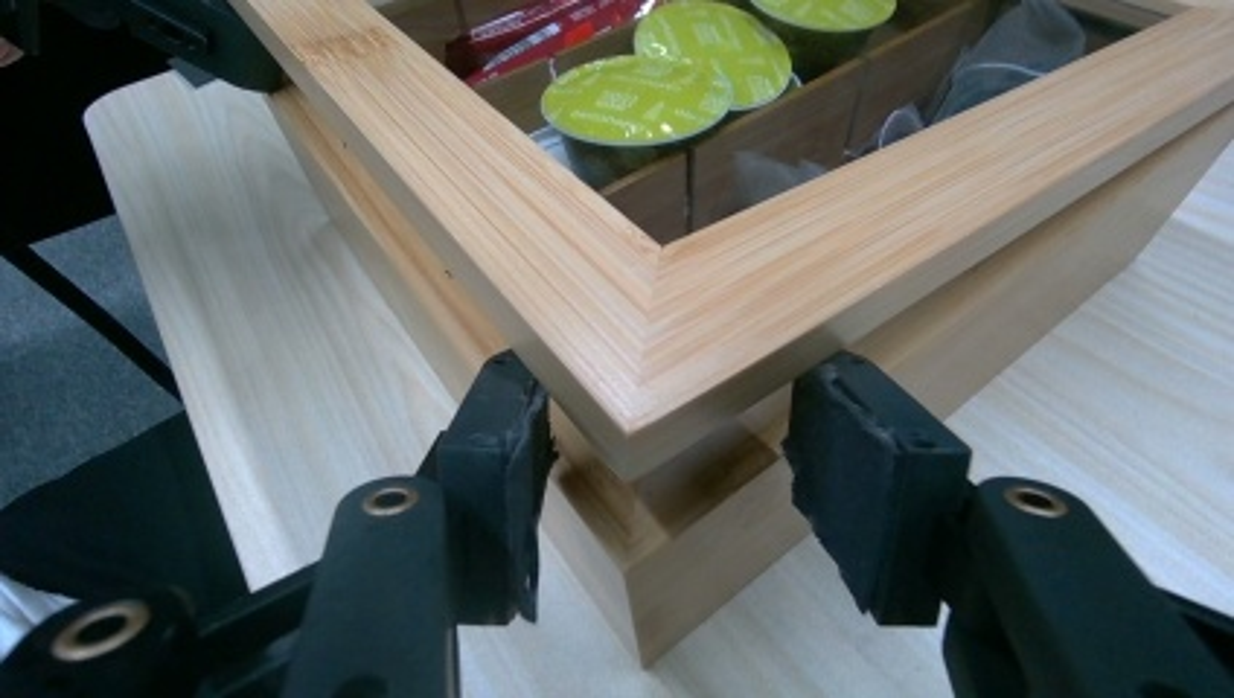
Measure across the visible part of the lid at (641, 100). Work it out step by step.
Physical size ≈ 5.2 cm
Endpoints: (542, 100), (729, 100)
Size in pixels = 729 - 542 = 187 px
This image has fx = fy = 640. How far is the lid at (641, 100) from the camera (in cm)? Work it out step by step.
Depth = focal length * physical size / size in pixels = 640 * 5.2 / 187 = 17.8 cm
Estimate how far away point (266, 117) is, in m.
0.338
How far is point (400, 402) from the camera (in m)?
0.217
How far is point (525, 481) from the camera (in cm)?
7.7
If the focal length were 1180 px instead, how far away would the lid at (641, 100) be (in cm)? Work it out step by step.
Depth = focal length * physical size / size in pixels = 1180 * 5.2 / 187 = 32.8 cm
